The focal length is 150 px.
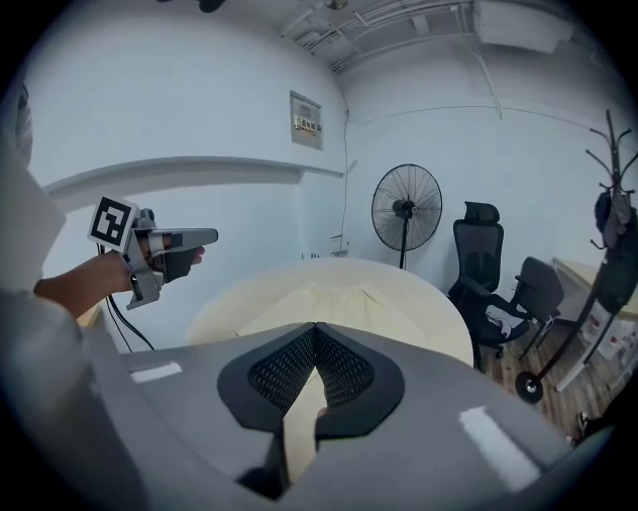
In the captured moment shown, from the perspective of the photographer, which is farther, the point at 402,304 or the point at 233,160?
the point at 233,160

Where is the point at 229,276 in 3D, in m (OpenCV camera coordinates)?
(-0.684, 0.163, 1.072)

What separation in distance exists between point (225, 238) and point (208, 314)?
0.684 metres

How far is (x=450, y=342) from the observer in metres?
0.300

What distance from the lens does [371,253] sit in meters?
1.869

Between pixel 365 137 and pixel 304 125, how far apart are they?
2.534 ft

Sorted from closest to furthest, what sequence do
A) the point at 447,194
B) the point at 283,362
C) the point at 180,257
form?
the point at 283,362, the point at 180,257, the point at 447,194

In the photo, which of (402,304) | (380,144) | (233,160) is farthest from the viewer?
(380,144)

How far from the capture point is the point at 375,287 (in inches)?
24.13

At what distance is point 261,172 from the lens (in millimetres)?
1114

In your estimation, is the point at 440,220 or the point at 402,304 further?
the point at 440,220

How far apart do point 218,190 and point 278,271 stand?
0.718 meters

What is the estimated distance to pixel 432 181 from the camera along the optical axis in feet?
3.524

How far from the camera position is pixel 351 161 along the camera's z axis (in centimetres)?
167.5

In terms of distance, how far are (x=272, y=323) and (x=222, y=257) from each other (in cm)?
81.9

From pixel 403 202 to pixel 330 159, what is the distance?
0.897 m

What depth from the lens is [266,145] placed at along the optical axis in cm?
94.7

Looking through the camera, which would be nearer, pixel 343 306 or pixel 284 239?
pixel 343 306

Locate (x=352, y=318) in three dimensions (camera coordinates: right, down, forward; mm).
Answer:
(105, 197, 452)

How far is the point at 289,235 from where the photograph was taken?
1.459 m

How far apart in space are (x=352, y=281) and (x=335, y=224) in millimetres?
1237

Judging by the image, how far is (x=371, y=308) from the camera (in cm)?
48.8

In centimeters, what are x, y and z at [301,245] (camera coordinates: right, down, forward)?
(-18.7, -10.2, 160.5)
